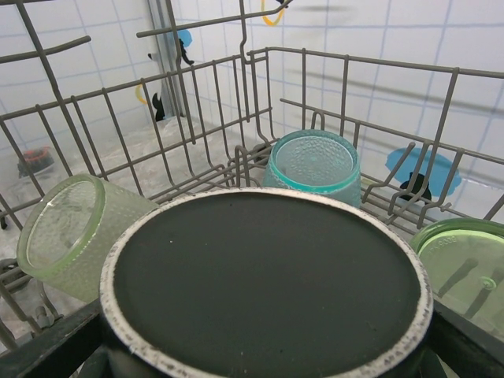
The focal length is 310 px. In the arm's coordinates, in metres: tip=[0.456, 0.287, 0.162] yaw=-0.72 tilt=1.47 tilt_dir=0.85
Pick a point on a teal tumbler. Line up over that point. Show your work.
Teal tumbler: at (315, 165)
Spot straight below the gripper: (261, 302)
Gap right in the picture ≈ 0.032 m
Gap up in the picture ≈ 0.100 m
Picture right, in the arm's axes = (cos(yaw), sin(yaw)) = (cos(-0.72), sin(-0.72)) = (0.752, -0.659)
Picture up, in the arm's axes = (-sin(yaw), cos(yaw)) = (0.659, 0.752)
Move = gap right · picture right + gap up · picture up = 0.032 · (0.752, -0.659) + 0.100 · (0.659, 0.752) = (0.090, 0.054) m
New position = tip + move = (0.456, 0.287) + (0.090, 0.054) = (0.546, 0.341) m
Distance to move = √(0.090² + 0.054²) = 0.105 m
Lined up before the move (within 0.02 m)? 0.105 ≥ 0.02, so no
